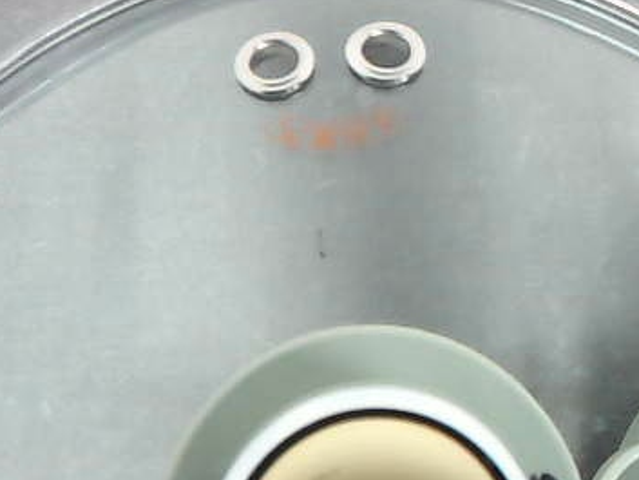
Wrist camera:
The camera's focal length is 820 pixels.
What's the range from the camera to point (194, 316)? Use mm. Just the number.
442

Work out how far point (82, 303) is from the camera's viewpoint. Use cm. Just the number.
44.2

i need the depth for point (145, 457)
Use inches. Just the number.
16.8

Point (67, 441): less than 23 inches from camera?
yes

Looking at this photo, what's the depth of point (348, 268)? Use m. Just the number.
0.443

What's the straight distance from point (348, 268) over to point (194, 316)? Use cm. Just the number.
8.5

